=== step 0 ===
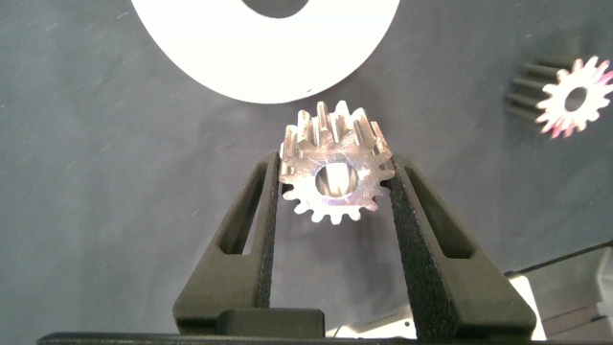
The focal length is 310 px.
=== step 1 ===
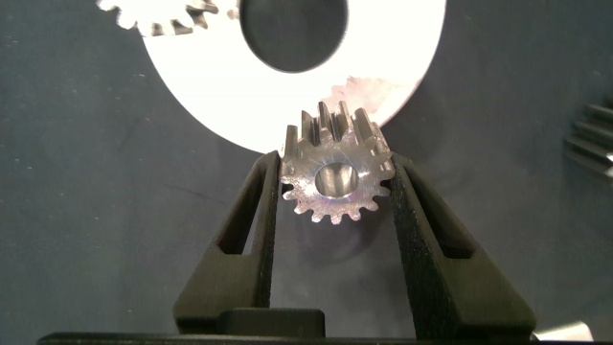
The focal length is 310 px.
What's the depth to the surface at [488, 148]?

roughly 18.5 cm

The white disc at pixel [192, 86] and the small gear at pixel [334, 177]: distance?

roughly 8.9 cm

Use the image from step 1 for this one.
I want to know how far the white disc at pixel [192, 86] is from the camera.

roughly 15.4 cm

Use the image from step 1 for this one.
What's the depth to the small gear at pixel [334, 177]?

roughly 11.7 cm

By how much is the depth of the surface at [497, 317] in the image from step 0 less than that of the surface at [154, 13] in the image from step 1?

4.9 cm

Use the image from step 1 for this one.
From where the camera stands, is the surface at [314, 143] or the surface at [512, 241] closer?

the surface at [314, 143]

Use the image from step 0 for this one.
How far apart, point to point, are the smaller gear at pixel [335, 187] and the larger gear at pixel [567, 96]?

roughly 18.0 cm

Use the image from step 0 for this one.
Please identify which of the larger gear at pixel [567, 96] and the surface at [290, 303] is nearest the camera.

the larger gear at pixel [567, 96]

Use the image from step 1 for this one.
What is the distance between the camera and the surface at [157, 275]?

roughly 21.0 cm

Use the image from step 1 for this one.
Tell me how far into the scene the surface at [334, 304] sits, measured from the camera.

roughly 23.3 cm

